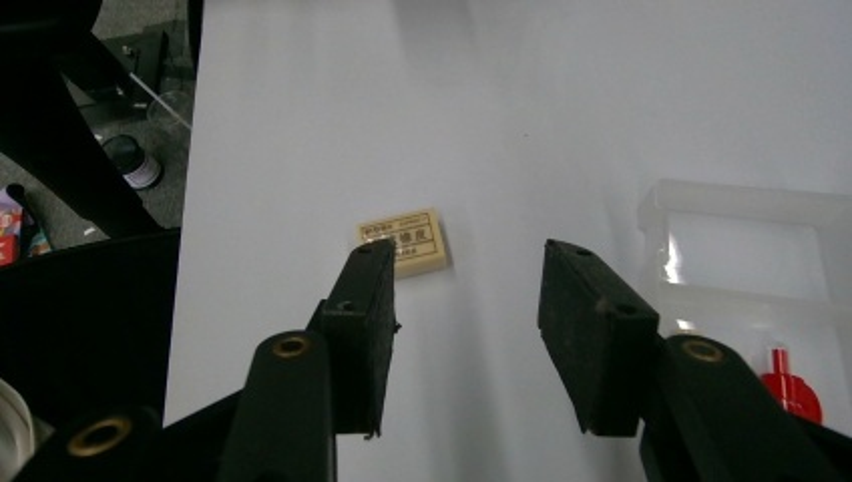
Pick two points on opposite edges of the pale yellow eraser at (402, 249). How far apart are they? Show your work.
Real span ~ 2.5 cm
Opposite edges: (395, 215), (409, 276)
Span in the image = sqrt((409 - 395)**2 + (276 - 215)**2) = 63 px
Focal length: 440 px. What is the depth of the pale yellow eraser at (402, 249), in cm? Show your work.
Distance = focal length * real span / span in the image = 440 * 2.5 / 63 = 17.5 cm
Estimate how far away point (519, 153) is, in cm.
19.6
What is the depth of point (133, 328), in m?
0.292
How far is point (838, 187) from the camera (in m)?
0.177
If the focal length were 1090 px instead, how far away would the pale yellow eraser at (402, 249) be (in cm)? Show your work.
Distance = focal length * real span / span in the image = 1090 * 2.5 / 63 = 43.3 cm
